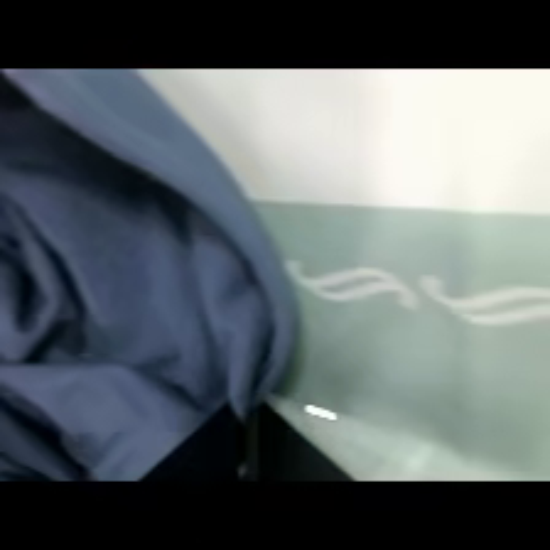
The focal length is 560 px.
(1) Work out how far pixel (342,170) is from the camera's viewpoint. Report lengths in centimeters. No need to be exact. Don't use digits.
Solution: Thirteen centimetres.
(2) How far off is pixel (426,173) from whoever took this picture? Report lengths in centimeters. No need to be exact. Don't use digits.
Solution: Twelve centimetres.
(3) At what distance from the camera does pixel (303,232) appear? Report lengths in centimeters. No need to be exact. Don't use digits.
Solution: Fourteen centimetres.
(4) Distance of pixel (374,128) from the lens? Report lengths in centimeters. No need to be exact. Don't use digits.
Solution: Twelve centimetres.
